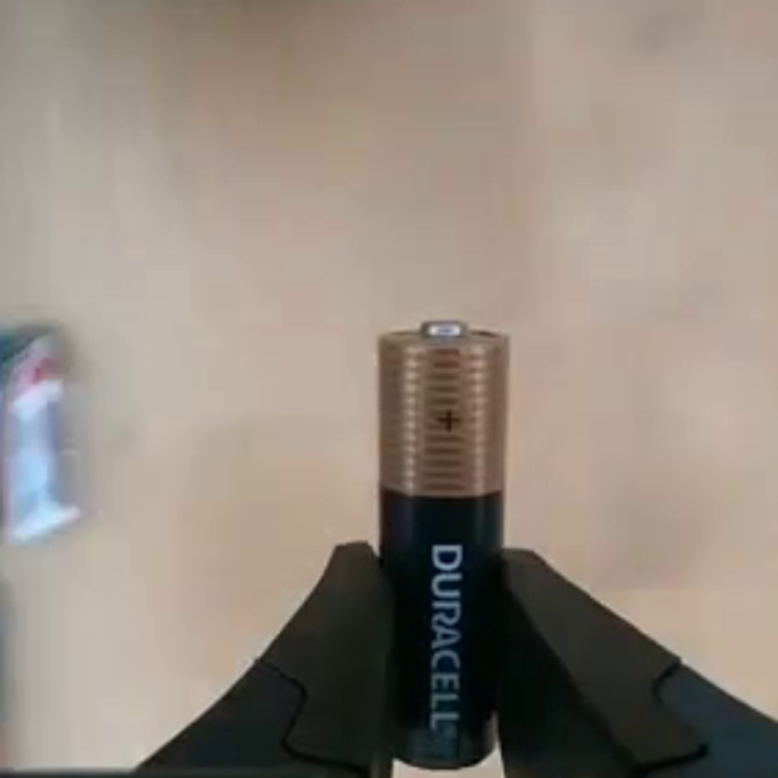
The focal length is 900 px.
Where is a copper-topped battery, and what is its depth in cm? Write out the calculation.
Location: (444, 358)
Endpoints: (444, 322), (444, 496)
Apparent span = 496 - 322 = 174 px
Actual span ≈ 1.6 cm
Depth = focal length * actual span / apparent span = 900 * 1.6 / 174 = 8.3 cm
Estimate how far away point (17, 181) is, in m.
0.222
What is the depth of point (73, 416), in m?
0.218
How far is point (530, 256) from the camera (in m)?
0.228
